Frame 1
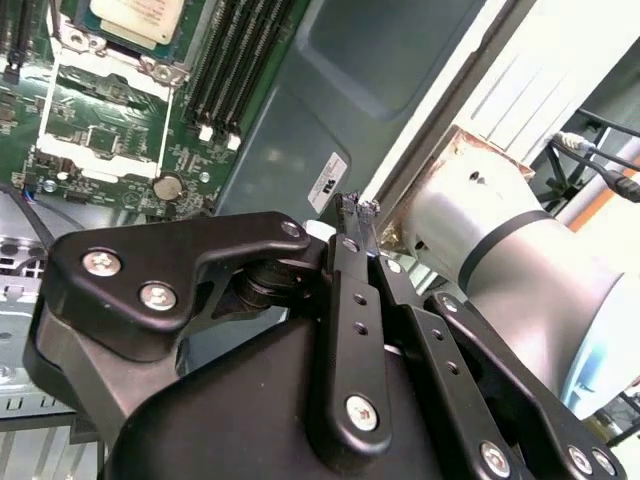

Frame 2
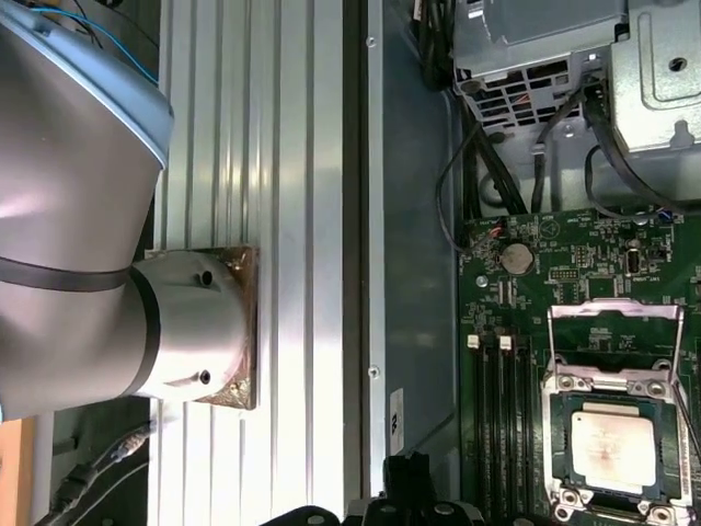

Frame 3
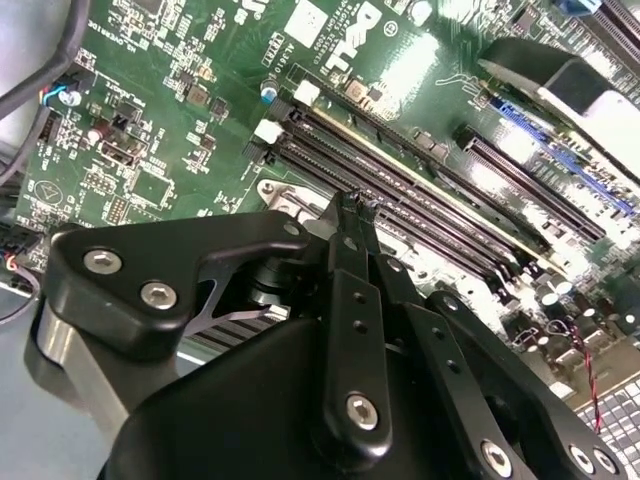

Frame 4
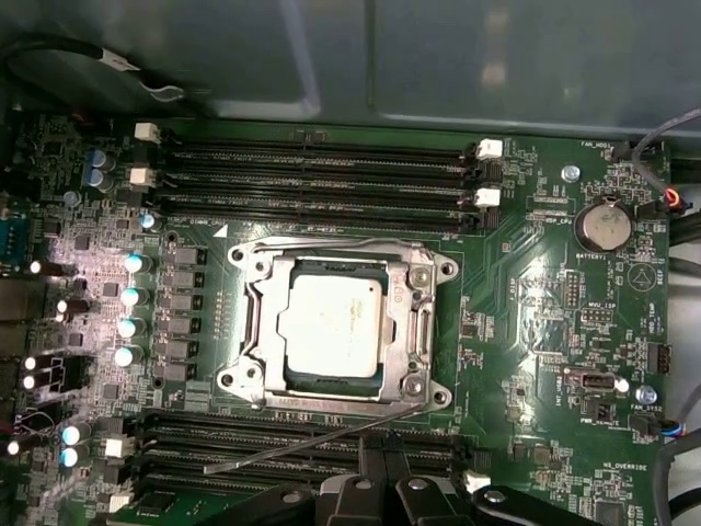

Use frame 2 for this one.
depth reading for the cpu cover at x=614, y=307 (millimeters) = 261
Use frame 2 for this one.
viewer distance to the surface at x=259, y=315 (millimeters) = 409
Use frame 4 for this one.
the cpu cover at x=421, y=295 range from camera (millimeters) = 185
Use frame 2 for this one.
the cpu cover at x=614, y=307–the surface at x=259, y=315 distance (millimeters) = 288
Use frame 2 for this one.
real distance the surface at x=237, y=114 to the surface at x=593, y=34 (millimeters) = 315
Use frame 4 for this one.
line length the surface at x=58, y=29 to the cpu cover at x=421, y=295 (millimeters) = 164
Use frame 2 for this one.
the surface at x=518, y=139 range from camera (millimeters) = 296
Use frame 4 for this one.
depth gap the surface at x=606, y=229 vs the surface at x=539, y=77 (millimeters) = 33
